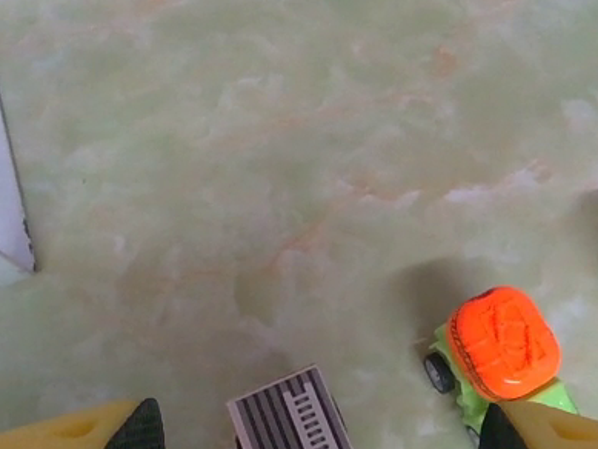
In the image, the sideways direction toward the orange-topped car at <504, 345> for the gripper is right.
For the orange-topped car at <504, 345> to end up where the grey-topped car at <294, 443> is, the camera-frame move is 2in to the left, 1in down and 0in back.
